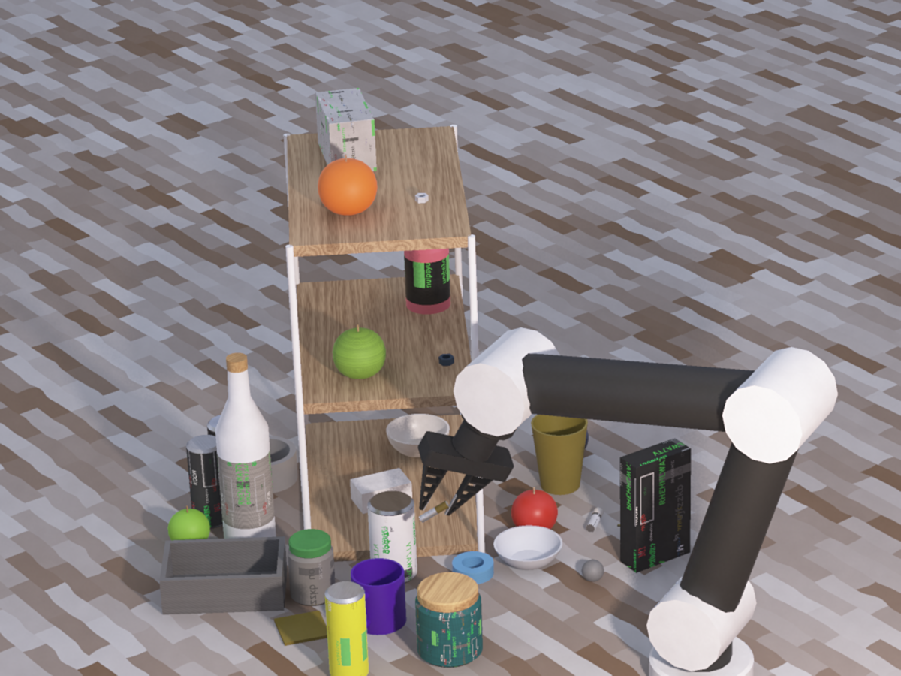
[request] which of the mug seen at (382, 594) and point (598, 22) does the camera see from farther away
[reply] Point (598, 22)
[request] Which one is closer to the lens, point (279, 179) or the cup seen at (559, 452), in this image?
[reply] The cup seen at (559, 452)
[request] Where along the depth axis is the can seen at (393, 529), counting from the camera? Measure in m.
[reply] Approx. 3.90 meters
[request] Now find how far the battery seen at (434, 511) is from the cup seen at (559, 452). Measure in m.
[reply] Approx. 0.35 meters
